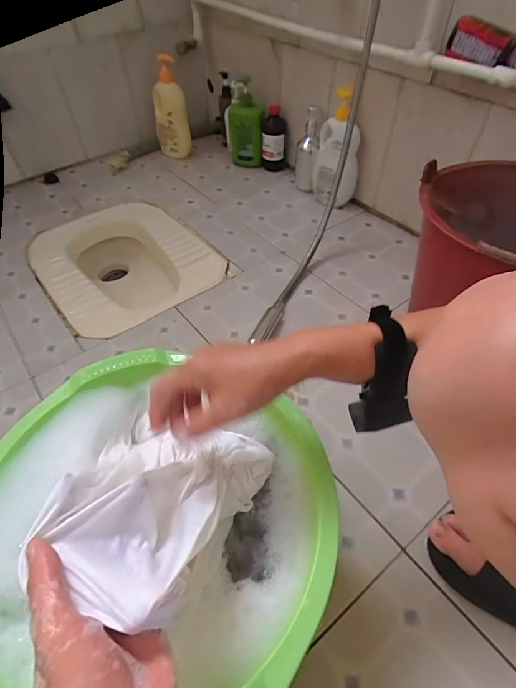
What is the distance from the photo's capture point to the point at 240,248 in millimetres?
962

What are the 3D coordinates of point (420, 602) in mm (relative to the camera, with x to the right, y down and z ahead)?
(197, 312, 468)

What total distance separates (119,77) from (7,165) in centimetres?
42.6

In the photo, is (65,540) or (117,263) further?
(117,263)

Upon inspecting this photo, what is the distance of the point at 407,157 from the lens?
89.4cm

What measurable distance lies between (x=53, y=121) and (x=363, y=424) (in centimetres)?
127.4

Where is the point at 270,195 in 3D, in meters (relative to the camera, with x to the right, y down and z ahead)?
(0.036, -0.421, 1.099)

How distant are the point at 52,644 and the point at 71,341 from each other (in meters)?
0.632

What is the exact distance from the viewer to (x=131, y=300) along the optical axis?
3.780 feet

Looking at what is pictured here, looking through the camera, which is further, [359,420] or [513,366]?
[359,420]

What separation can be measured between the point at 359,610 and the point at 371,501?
5.23 inches

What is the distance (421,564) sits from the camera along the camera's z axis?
495mm

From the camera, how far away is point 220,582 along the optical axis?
1.245ft

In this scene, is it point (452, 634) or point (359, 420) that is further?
point (452, 634)

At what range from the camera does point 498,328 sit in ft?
0.605

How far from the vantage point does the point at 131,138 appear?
130.6cm

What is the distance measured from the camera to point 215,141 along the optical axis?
131.6 centimetres

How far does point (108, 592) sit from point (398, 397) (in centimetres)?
26.9

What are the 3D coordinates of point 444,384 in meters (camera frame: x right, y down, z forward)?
(0.099, 0.022, 0.206)

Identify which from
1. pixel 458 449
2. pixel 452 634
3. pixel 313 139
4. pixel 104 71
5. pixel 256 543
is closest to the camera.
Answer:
pixel 458 449

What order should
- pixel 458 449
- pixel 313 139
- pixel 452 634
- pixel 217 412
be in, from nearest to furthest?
pixel 458 449 → pixel 217 412 → pixel 452 634 → pixel 313 139

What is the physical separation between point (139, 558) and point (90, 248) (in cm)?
95.5

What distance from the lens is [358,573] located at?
48.9 centimetres
